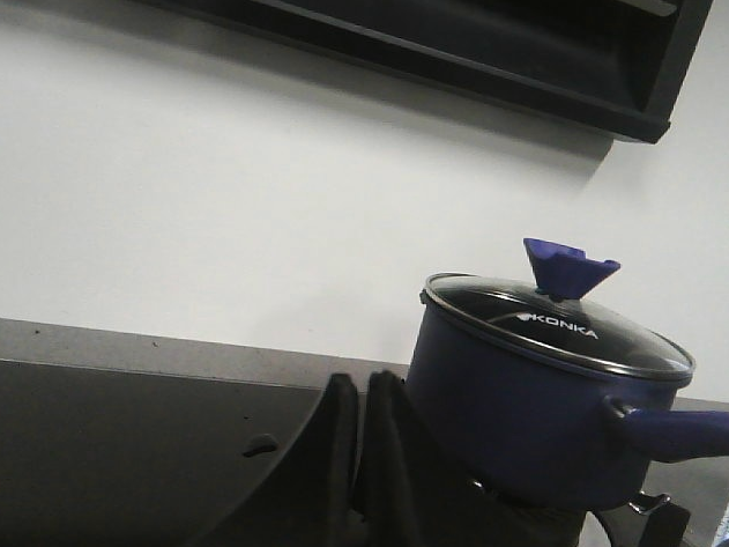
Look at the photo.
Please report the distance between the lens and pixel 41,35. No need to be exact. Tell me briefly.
48 cm, roughly.

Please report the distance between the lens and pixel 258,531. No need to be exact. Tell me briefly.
6 cm, roughly.

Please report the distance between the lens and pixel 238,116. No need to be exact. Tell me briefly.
54 cm, roughly.

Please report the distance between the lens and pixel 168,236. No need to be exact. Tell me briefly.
55 cm, roughly.

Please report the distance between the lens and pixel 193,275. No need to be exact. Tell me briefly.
57 cm, roughly.

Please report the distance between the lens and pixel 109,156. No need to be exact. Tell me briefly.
52 cm, roughly.

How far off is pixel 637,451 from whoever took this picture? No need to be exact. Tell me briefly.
Maybe 29 cm.

